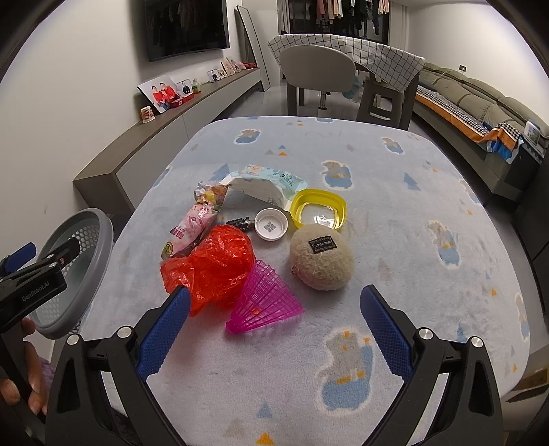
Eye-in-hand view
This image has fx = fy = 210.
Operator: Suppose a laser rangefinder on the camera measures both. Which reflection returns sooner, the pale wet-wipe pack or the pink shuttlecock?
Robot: The pink shuttlecock
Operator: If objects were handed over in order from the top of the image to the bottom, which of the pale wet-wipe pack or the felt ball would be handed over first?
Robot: The pale wet-wipe pack
